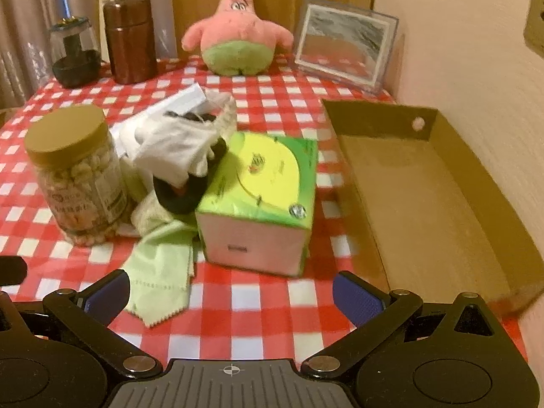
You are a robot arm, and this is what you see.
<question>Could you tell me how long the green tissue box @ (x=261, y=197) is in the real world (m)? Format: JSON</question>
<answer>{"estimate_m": 0.145}</answer>
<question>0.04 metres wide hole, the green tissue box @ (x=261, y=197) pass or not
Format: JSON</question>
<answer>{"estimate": false}</answer>
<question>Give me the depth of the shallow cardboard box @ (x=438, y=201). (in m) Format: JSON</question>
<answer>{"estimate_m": 0.366}</answer>
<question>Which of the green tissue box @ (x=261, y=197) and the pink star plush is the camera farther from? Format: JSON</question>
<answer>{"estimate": "pink star plush"}</answer>
